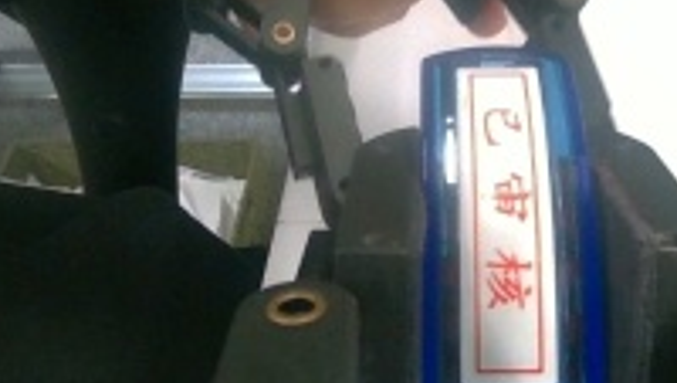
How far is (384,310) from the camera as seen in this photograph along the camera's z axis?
75mm

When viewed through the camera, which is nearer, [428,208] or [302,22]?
[428,208]

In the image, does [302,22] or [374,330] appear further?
[302,22]

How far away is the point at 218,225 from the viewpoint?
118.7cm

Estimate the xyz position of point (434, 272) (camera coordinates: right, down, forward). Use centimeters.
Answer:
(1.1, 0.9, 8.5)

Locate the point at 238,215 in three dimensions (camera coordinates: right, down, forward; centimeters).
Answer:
(-15.4, 3.6, 121.2)

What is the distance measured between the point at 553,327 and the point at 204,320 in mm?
275

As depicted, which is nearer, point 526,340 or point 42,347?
point 526,340

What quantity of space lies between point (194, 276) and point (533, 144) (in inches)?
11.37

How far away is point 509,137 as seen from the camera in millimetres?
89

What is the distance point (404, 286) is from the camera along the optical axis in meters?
0.074

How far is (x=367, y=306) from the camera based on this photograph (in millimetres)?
75

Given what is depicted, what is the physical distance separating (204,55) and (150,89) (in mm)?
1073

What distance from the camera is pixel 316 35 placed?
413 millimetres

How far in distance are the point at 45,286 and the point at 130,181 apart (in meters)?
0.153

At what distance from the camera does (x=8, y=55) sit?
1.659 metres

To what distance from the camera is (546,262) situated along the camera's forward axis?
8.3cm
